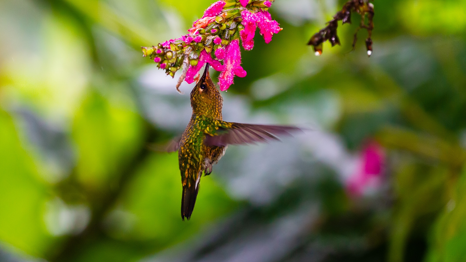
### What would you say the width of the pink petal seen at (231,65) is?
1.2 centimetres

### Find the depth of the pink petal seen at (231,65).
28.9 centimetres

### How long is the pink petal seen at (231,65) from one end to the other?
2.7 centimetres

